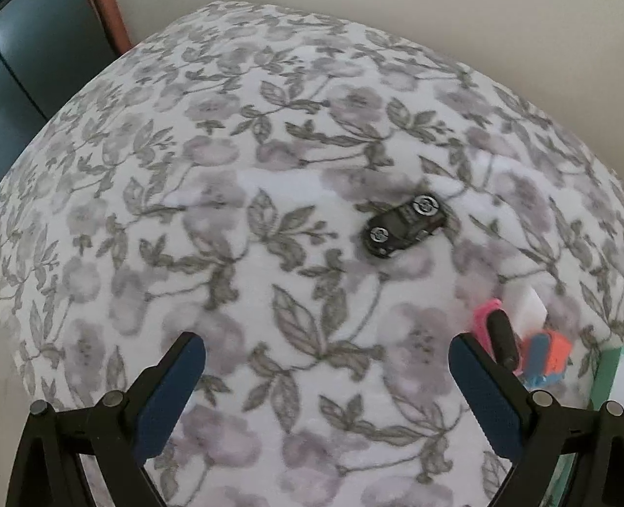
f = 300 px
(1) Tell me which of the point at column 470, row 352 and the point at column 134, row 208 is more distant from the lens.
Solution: The point at column 134, row 208
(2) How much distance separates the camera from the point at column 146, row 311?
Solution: 225 millimeters
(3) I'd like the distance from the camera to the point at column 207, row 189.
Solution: 256 millimeters
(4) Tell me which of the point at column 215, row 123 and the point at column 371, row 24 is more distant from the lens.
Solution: The point at column 371, row 24
